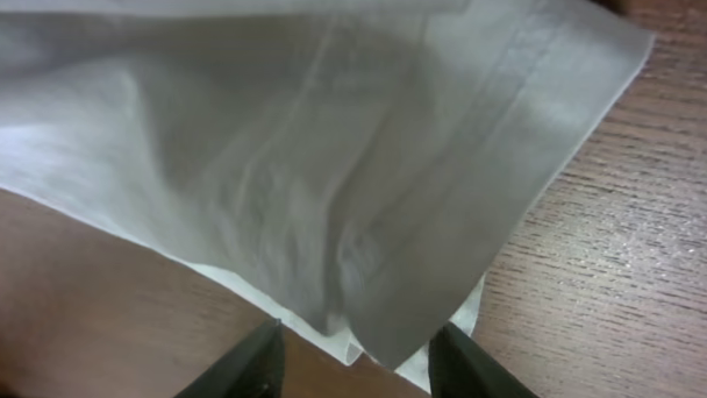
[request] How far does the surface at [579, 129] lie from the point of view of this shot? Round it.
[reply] ~9 centimetres.
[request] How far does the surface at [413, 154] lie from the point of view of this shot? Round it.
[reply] ~10 centimetres.
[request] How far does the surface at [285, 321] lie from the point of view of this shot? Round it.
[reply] ~15 centimetres.
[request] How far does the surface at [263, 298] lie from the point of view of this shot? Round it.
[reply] ~15 centimetres.
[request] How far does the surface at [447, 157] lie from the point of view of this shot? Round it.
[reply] ~10 centimetres.
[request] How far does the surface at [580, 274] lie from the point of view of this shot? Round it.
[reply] ~11 centimetres.
